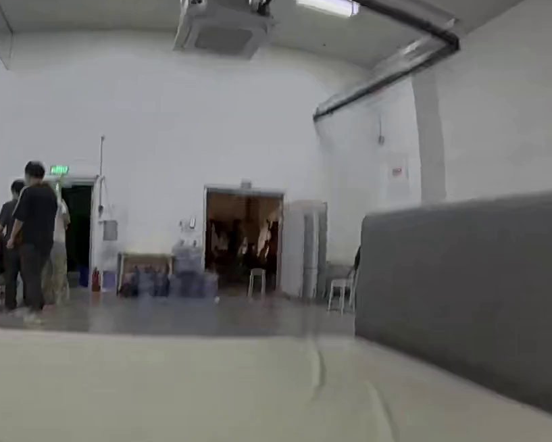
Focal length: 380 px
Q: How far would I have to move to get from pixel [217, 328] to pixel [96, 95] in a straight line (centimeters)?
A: 523 cm
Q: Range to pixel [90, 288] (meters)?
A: It's roughly 6.50 m from the lens.
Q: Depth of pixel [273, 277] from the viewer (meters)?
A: Estimated at 8.26 m.
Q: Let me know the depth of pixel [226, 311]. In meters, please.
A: Approximately 5.60 m.
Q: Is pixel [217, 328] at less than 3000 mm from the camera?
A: No.
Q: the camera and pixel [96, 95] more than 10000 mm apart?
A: No.
